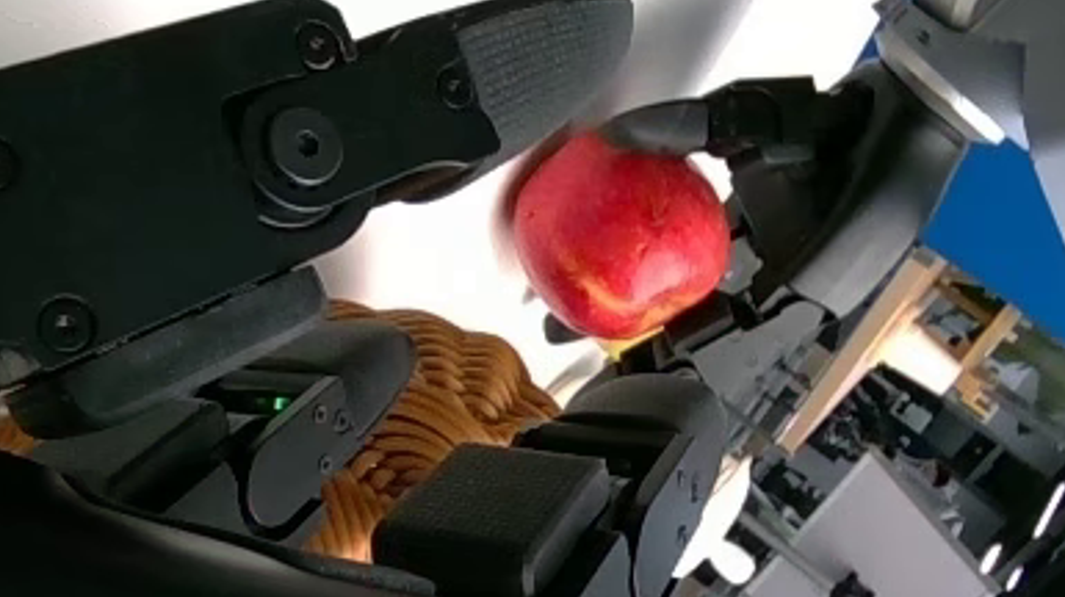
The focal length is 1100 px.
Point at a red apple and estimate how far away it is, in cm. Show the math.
Location: (618, 230)
Edge pixels: (531, 287), (701, 174)
Span in pixels = √((701 - 531)² + (287 - 174)²) = 204 px
Real span ≈ 7.5 cm
Distance = focal length × real span / span in pixels = 1100 × 7.5 / 204 = 40.4 cm
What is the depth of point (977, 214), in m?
1.199
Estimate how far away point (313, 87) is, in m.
0.085
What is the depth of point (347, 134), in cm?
8.7
